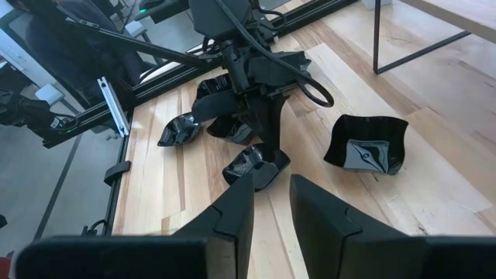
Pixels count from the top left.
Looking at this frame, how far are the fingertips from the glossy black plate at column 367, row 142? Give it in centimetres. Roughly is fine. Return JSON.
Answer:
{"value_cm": 29}
